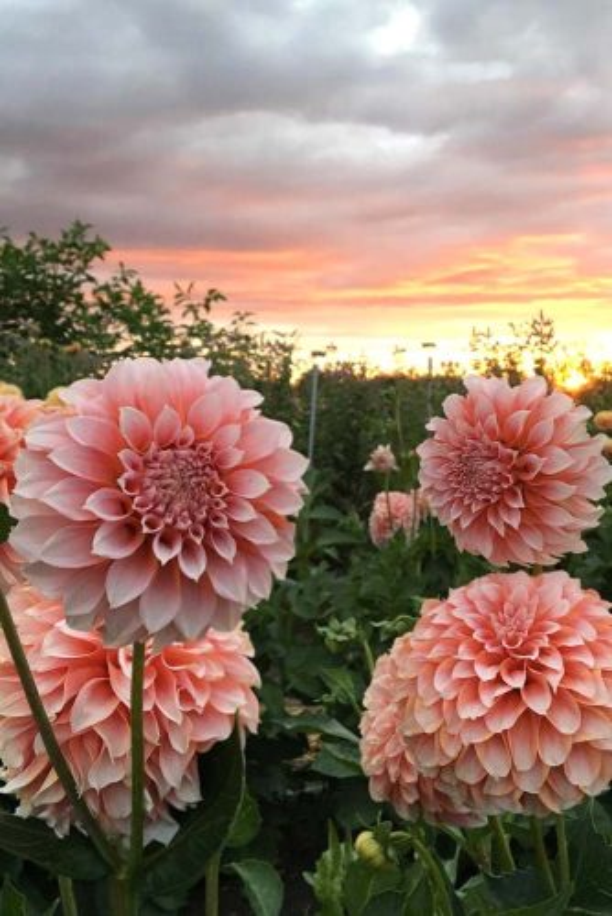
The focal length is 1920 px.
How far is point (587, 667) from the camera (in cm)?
100.7
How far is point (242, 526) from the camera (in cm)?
82.3
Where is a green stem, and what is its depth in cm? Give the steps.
Pixel: (138, 763)
Edge pixels: (136, 882), (138, 643)
Apparent size = sqrt((138 - 136)^2 + (882 - 643)^2) = 239 px
Real size: about 10.6 cm
Depth = focal length * real size / apparent size = 1920 * 10.6 / 239 = 85.2 cm
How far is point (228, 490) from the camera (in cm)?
82.4
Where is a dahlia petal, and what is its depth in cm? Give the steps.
Pixel: (162, 599)
Edge pixels: (149, 631), (174, 565)
Apparent size = sqrt((174 - 149)^2 + (631 - 565)^2) = 71 px
Real size: about 3.0 cm
Depth = focal length * real size / apparent size = 1920 * 3.0 / 71 = 81.1 cm
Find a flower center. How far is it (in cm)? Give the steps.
Pixel: (176, 490)
Edge pixels: (123, 462), (224, 510)
Apparent size = sqrt((224 - 123)^2 + (510 - 462)^2) = 112 px
Real size: about 4.8 cm
Depth = focal length * real size / apparent size = 1920 * 4.8 / 112 = 82.3 cm
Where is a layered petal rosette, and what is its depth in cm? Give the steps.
Pixel: (158, 502)
Edge pixels: (30, 568), (290, 433)
Apparent size = sqrt((290 - 30)^2 + (568 - 433)^2) = 293 px
Real size: about 12.6 cm
Depth = focal length * real size / apparent size = 1920 * 12.6 / 293 = 82.6 cm
